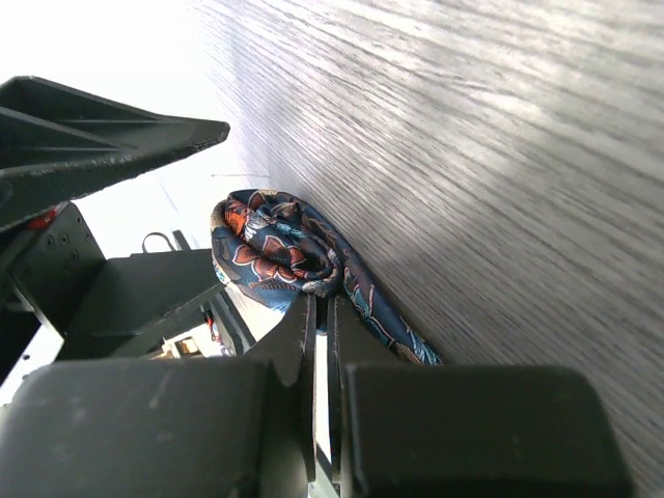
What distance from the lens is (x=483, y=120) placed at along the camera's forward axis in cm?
7.6

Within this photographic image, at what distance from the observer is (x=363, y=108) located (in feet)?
0.348

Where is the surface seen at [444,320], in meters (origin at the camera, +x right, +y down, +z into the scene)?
(0.030, 0.019, 0.110)

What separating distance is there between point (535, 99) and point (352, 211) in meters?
0.071

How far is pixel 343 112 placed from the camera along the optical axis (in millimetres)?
114

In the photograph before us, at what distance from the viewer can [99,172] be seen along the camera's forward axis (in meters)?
0.136

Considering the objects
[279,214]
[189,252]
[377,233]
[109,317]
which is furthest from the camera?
[189,252]

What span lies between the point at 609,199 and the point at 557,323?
28 mm

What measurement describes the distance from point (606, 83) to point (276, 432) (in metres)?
0.066

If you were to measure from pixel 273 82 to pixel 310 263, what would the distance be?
0.217ft

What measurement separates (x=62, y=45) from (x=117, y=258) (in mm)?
458

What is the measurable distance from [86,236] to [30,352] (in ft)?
0.190

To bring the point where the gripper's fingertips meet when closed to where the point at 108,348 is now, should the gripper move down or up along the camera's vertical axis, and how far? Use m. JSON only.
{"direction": "down", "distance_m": 0.025}

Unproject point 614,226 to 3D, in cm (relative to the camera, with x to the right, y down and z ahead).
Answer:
(4.4, -0.3, 6.3)

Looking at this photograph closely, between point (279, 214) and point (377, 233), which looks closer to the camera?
point (377, 233)

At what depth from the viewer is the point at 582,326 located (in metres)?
0.074

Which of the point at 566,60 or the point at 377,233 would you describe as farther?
the point at 377,233

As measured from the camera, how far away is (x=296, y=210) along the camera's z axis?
0.500 feet

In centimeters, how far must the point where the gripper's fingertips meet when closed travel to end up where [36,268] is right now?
12.2

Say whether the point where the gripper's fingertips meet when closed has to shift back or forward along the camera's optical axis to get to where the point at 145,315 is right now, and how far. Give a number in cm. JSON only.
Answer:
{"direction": "forward", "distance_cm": 3.5}

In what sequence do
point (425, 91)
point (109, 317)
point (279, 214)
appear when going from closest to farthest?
point (425, 91)
point (279, 214)
point (109, 317)

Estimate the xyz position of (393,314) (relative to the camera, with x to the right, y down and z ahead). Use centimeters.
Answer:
(1.8, 2.0, 12.2)

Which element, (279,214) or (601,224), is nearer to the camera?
(601,224)

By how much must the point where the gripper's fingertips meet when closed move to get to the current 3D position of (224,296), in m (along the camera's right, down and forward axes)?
(-0.114, 0.033, 0.288)

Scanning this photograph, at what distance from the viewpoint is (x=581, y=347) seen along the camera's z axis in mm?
76

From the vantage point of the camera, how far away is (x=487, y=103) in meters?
0.074

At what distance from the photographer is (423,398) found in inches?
1.31
